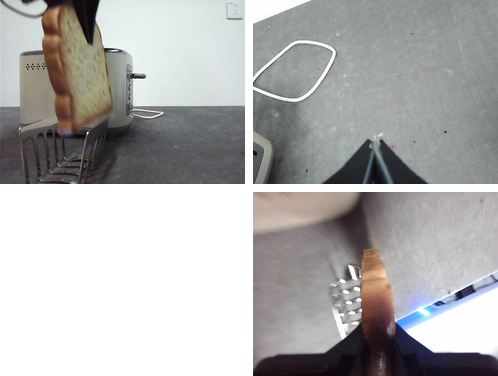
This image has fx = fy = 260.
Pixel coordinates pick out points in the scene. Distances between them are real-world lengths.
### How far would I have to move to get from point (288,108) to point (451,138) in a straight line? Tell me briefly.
Somewhere around 34.0 centimeters.

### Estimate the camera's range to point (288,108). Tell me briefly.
Estimated at 56.1 centimeters.

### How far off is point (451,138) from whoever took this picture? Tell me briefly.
It's roughly 40.9 centimeters from the lens.

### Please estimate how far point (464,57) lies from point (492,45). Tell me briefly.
It comes to 5.4 centimeters.

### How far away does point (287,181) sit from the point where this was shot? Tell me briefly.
I'd say 46.3 centimeters.

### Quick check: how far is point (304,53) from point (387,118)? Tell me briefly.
It's about 29.9 centimeters.

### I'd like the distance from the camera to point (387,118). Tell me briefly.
Estimated at 46.8 centimeters.

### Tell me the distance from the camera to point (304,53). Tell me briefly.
Around 64.6 centimeters.

